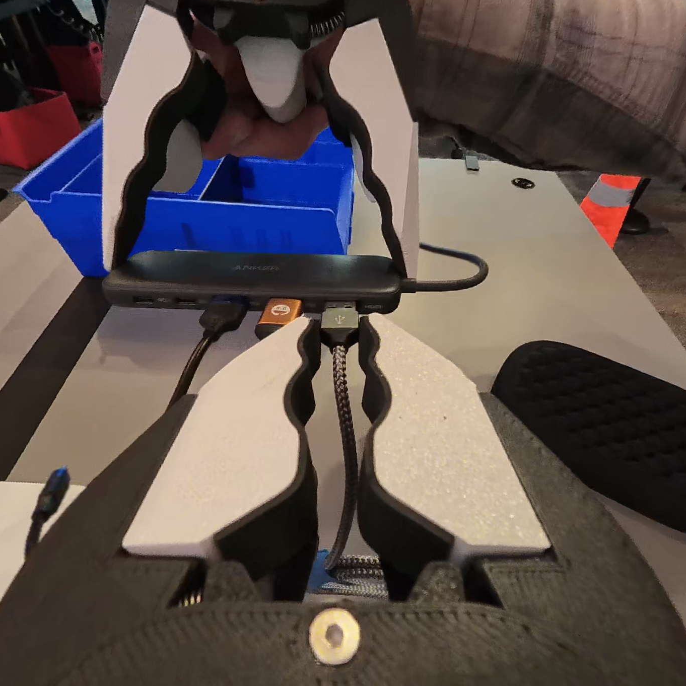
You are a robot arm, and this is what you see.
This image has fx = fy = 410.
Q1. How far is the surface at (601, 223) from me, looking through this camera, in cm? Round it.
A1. Estimated at 131 cm.

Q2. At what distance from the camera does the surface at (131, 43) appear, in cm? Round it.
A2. 16 cm.

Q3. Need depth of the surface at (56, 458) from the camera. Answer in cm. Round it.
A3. Depth: 29 cm.

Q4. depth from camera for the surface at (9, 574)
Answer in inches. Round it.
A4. Maybe 9 in.

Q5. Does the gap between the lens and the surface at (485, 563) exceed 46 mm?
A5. yes

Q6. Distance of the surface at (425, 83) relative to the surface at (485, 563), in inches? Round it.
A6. Estimated: 11 in.

